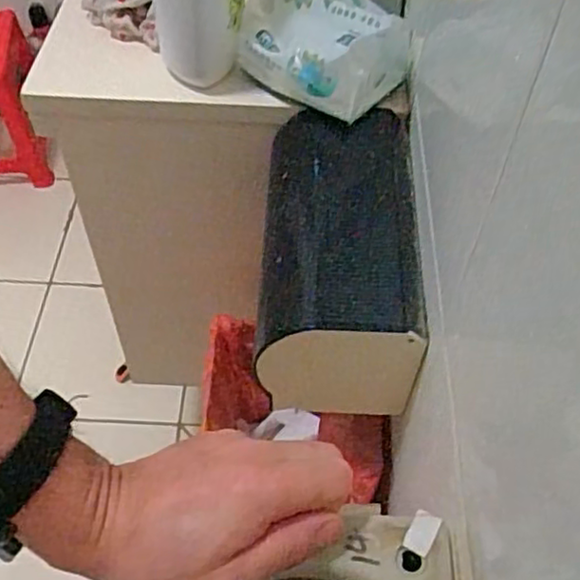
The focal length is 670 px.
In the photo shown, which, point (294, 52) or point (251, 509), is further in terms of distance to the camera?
point (294, 52)

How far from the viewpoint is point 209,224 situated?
0.703 m

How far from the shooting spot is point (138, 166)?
649 mm

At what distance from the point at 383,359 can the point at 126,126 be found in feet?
1.060

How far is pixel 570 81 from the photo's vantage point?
0.582 meters

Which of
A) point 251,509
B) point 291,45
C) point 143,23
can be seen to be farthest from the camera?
point 143,23

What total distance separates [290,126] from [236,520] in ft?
1.254

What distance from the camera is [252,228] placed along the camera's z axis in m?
0.706

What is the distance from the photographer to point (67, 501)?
305 millimetres

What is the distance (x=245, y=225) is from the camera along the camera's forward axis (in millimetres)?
702

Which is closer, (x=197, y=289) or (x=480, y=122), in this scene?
(x=480, y=122)

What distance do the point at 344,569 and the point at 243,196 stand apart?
40.8 centimetres

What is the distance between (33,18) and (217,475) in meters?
1.648

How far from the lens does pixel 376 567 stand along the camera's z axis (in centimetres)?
34.3

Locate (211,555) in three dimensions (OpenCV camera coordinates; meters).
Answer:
(-0.037, 0.125, 0.309)

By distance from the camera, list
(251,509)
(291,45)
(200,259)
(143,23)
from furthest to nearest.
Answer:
(200,259) > (143,23) > (291,45) > (251,509)

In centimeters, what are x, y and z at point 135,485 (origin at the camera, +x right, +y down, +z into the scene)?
(-7.9, 9.9, 33.6)

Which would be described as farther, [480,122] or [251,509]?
[480,122]

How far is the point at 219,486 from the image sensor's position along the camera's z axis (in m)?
0.321

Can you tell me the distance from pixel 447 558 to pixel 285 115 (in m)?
0.393

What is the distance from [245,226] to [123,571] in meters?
0.440

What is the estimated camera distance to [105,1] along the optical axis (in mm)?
651

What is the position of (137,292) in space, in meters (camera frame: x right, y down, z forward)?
(-0.184, 0.004, 0.806)
